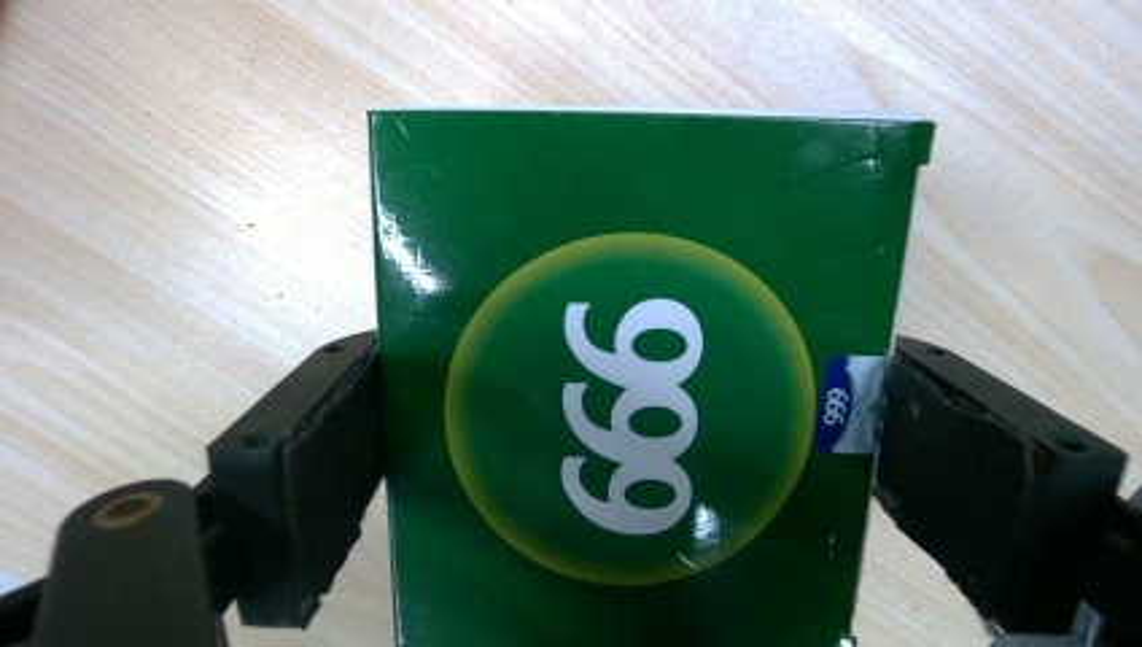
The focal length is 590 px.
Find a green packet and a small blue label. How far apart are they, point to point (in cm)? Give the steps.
Green packet: pixel (639, 262), depth ≈ 8.1 cm
Small blue label: pixel (847, 408), depth ≈ 8.5 cm
Offset in the image plane ≈ 3.7 cm
Depth offset = 8.5 − 8.1 = 0.4 cm
Distance = √(offset in the image plane² + depth offset²) = √(3.7² + 0.4²) = 3.7 cm
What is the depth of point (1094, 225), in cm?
15.7
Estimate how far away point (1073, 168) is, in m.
0.153
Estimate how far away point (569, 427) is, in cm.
8.7
